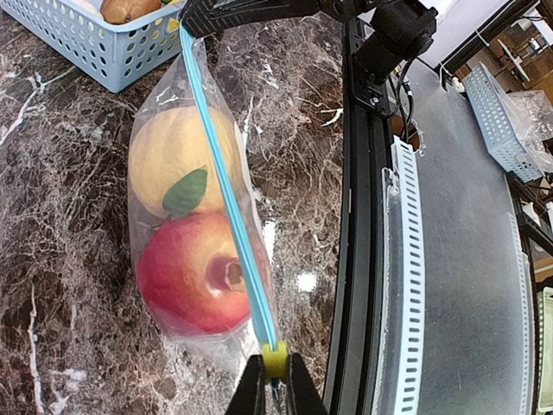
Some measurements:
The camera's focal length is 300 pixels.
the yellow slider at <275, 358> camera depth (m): 0.09
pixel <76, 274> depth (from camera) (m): 0.18
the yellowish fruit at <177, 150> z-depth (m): 0.15
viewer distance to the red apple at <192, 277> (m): 0.13
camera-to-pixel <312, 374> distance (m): 0.22
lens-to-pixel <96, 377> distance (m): 0.16
